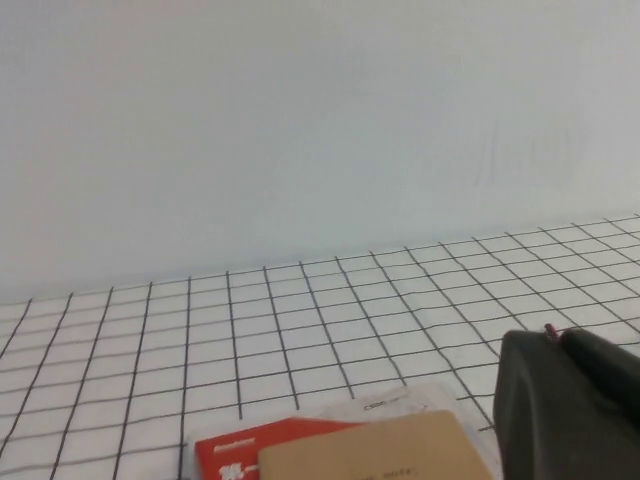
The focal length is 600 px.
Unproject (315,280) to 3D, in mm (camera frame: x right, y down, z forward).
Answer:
(1, 39, 732)

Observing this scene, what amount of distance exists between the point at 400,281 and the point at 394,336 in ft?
0.41

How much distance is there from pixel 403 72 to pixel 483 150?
0.500 ft

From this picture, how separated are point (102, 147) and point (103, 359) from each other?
23.4cm

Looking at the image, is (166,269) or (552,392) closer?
(552,392)

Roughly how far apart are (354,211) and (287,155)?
117mm

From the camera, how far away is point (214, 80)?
0.66m

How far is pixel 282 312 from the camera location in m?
0.66

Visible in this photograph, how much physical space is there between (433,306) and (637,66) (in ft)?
1.36

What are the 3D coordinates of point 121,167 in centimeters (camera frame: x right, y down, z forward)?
(-21.8, -9.2, 68.7)

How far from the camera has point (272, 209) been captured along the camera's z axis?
29.35 inches

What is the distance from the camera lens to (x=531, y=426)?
0.08m

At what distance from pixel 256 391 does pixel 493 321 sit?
251mm

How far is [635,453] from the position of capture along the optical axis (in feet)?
0.23

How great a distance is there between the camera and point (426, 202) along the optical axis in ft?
2.58

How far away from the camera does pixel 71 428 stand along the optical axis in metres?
0.51

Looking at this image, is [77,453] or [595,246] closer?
[77,453]

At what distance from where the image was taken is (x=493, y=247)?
78.3 centimetres

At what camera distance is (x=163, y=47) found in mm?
640

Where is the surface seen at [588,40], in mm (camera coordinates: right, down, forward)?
(328, -250, 733)

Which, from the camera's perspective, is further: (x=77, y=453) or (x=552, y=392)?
(x=77, y=453)

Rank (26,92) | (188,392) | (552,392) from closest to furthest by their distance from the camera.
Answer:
(552,392), (188,392), (26,92)

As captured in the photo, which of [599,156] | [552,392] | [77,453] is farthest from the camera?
[599,156]
